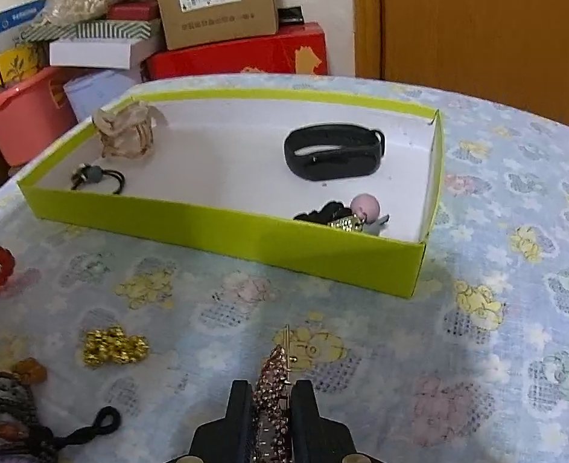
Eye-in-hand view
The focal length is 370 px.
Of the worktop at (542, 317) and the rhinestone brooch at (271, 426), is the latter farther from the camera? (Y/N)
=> N
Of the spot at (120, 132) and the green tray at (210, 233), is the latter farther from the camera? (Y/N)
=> N
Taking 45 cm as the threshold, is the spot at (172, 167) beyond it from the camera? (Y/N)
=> N
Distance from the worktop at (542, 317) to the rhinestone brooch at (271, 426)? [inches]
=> 5.4 in
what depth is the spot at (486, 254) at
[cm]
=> 17.8 cm
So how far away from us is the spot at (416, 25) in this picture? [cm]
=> 79.4 cm
